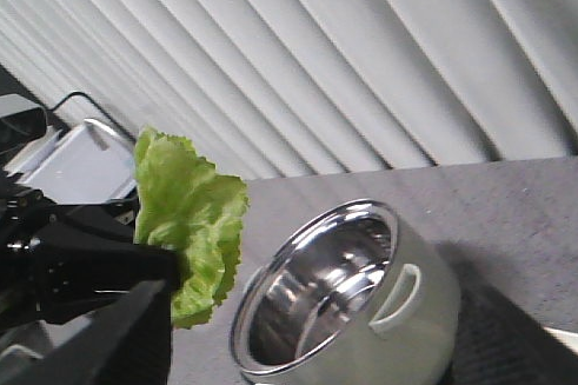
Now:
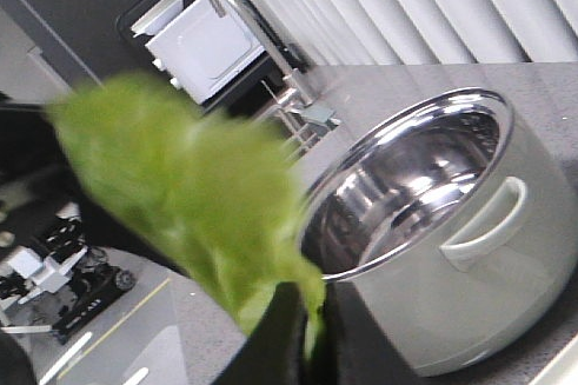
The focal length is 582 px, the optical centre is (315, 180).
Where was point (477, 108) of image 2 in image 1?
[370, 215]
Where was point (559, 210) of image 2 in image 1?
[443, 283]
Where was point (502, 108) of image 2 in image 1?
[387, 213]
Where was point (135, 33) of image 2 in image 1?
[10, 173]
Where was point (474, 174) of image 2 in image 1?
[376, 264]
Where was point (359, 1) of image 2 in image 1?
[240, 129]
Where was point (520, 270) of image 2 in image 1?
[426, 332]
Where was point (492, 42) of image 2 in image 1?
[361, 156]
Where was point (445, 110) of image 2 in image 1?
[345, 217]
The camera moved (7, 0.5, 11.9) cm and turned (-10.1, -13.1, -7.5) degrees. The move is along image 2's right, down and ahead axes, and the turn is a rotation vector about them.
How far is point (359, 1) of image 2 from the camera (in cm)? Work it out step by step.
Match in image 1: (240, 129)
Lens distortion: small
Corrected for the turn = (240, 129) rotated by (10.1, 13.1, 7.5) degrees = (388, 22)
Shift in x = 388 - 359 = 29 px
Pixels from centre = 388 - 315 = 73 px
Depth = (focal length · move right - pixels from centre · move ahead) / shift = (582 · 7 - 73 · 11.9) / 29 = (4074 - 868.7) / 29 = 3205.3 / 29 = 110.5 cm
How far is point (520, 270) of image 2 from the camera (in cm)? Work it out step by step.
Match in image 1: (426, 332)
Lens distortion: small
Corrected for the turn = (426, 332) rotated by (10.1, 13.1, 7.5) degrees = (551, 255)
Shift in x = 551 - 520 = 31 px
Pixels from centre = 551 - 315 = 236 px
Depth = (focal length · move right - pixels from centre · move ahead) / shift = (582 · 7 - 236 · 11.9) / 31 = (4074 - 2808.4) / 31 = 1265.6 / 31 = 40.8 cm
